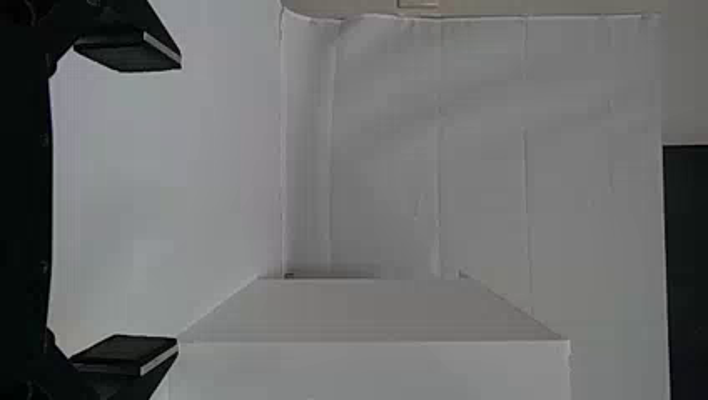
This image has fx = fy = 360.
Tell me how far into the scene point 361,72 sits, measured from the camera. In metres, please. Tell me briefly.
The distance between the lens and point 361,72 is 0.957 m.
i need the depth for point 164,107
In metres, please. Tell me briefly.
Relative to the camera, point 164,107 sits at a depth of 0.371 m.
is point 194,142 more distant from the lens than point 311,74
no
Depth to point 500,315, please. In metres, please. Tell me briefly.
From the viewpoint of this photo, point 500,315 is 0.437 m away.
